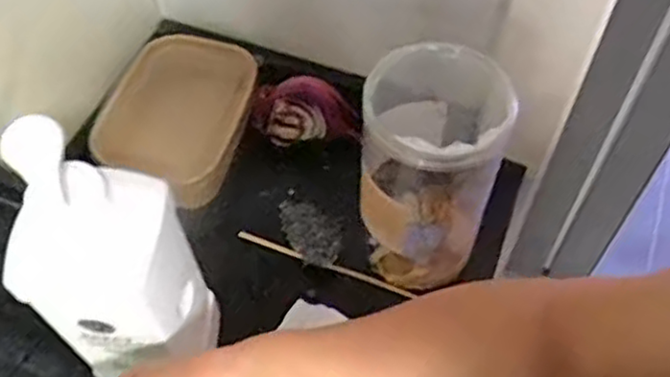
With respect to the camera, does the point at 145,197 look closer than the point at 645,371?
No

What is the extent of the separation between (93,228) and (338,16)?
333 mm

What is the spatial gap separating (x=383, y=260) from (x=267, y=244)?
10.4 centimetres

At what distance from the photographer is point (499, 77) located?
469 millimetres

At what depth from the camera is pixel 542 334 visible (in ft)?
1.189

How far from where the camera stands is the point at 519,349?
36.9cm

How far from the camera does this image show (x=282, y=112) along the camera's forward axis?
0.635 metres

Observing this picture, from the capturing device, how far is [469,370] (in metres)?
0.381

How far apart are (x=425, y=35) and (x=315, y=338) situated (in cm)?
29.2

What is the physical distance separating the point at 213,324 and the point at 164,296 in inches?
4.26

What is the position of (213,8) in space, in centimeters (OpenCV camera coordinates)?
(-11.7, -17.3, 67.2)

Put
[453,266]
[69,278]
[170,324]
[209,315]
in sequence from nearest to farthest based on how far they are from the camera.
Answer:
[69,278]
[170,324]
[209,315]
[453,266]

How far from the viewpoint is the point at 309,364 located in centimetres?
39.9

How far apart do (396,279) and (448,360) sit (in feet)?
0.685

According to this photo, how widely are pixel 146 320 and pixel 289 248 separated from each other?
0.205m

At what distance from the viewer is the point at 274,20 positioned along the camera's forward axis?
0.656 m

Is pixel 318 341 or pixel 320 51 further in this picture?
pixel 320 51

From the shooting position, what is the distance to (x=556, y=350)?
36.1 centimetres

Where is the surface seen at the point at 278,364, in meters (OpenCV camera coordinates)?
(-0.032, 0.100, 0.399)

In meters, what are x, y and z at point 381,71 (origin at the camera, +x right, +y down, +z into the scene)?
(0.031, -0.079, 0.467)

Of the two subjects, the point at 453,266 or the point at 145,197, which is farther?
the point at 453,266

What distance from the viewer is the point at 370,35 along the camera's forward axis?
2.021 ft

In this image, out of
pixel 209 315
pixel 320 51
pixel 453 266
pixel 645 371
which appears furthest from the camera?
pixel 320 51
